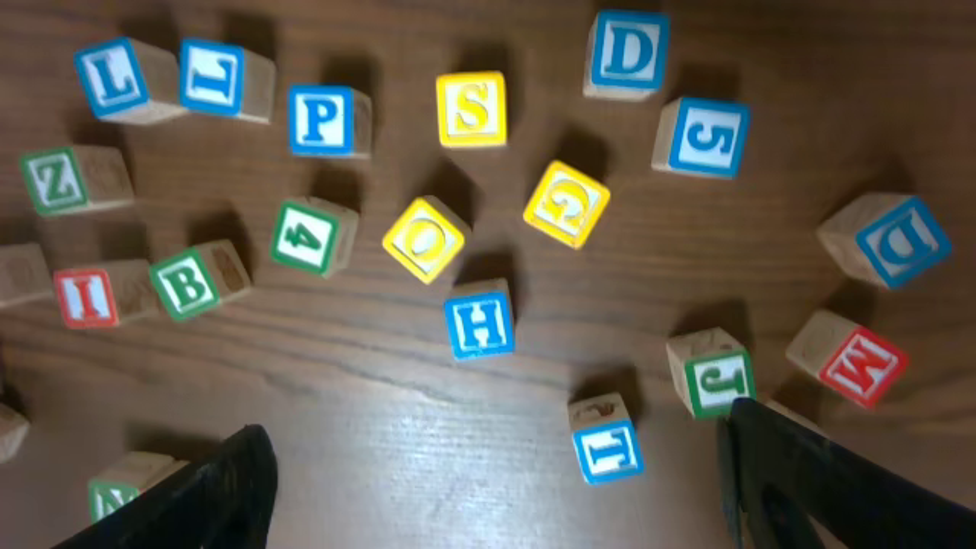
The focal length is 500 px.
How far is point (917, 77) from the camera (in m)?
0.23
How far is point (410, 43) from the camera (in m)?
0.24
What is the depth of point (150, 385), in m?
0.29
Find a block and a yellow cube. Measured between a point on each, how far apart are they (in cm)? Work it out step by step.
Block: at (571, 199), depth: about 22.2 cm
Yellow cube: at (473, 119), depth: about 21.9 cm
Difference across the image: about 5.6 cm
Depth difference = 22.2 - 21.9 = 0.3 cm
Straight-line distance = sqrt(difference across the image^2 + depth difference^2) = sqrt(5.6^2 + 0.3^2) = 5.6 cm
